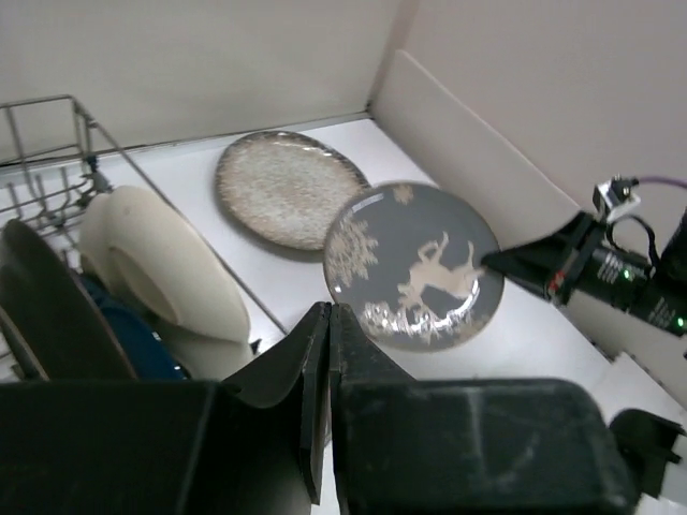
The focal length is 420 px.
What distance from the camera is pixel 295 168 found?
0.748 metres

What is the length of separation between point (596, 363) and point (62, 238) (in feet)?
2.725

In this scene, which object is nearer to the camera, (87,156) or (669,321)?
(669,321)

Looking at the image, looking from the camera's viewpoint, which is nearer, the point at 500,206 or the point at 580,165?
the point at 580,165

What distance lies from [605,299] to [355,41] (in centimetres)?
66.0

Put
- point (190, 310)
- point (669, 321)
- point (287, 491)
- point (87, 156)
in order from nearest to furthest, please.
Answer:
point (287, 491)
point (190, 310)
point (669, 321)
point (87, 156)

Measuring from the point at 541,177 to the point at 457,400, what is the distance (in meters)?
0.827

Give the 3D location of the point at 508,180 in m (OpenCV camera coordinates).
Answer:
(0.314, -0.161, 0.813)

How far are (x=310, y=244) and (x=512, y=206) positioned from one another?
427 mm

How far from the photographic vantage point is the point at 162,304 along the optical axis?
0.313m

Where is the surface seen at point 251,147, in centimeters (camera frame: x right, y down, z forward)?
(-16.6, -20.2, 73.2)

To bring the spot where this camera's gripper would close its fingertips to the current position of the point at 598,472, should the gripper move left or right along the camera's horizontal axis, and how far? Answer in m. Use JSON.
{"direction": "right", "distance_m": 0.024}

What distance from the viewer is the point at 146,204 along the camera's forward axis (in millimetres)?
303

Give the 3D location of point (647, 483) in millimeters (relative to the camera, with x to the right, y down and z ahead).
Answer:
(333, 243, 460)

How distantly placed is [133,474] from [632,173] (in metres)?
0.800

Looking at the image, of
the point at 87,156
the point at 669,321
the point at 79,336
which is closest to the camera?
the point at 79,336

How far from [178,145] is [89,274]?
15.47 inches

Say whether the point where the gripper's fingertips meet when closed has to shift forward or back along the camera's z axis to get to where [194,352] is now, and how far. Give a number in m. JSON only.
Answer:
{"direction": "forward", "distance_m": 0.186}

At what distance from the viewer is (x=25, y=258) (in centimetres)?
25.7

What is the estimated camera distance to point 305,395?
82mm

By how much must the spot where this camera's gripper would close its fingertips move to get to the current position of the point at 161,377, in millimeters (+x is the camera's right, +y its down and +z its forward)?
(-131, 68, 159)

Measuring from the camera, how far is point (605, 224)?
0.437m

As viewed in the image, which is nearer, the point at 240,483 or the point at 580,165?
the point at 240,483

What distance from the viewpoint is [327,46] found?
0.776 metres

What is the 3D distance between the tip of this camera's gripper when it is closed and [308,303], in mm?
451

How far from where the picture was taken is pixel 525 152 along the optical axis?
2.531ft

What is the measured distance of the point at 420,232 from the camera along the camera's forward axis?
0.525 m
